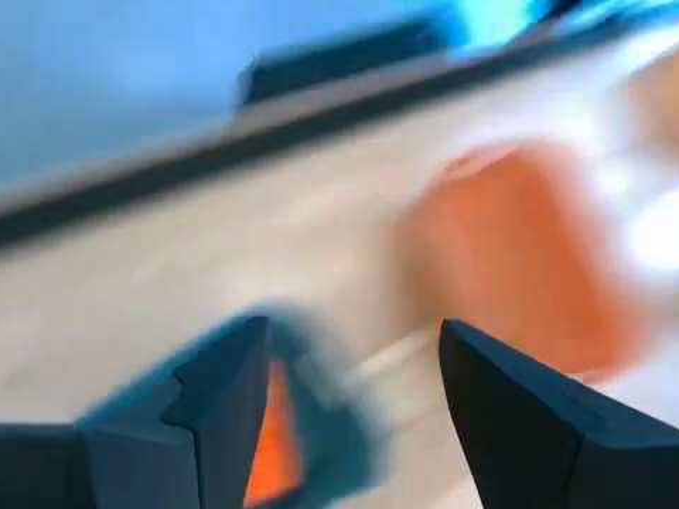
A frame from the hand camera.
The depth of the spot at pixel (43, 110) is 296 millimetres.
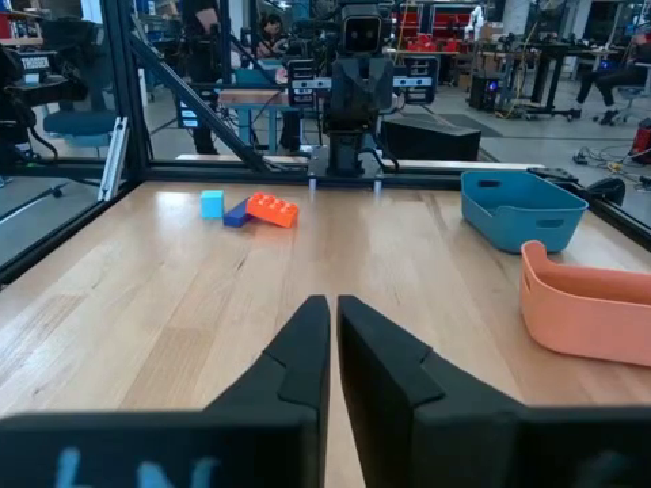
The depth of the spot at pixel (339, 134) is 725 millimetres.
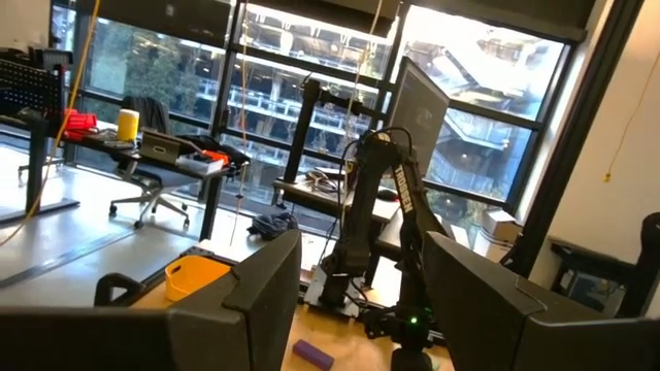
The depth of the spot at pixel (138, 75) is 3531 millimetres.
